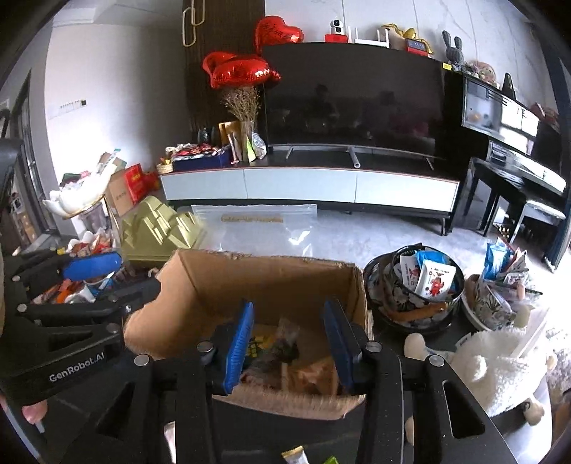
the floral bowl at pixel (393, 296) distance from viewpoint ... 13.1 in.
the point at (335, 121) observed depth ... 48.3 in.
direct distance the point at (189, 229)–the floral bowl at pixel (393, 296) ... 14.7 in.
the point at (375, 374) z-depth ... 2.5 in.
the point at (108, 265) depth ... 5.5 in.
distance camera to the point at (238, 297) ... 12.1 in.
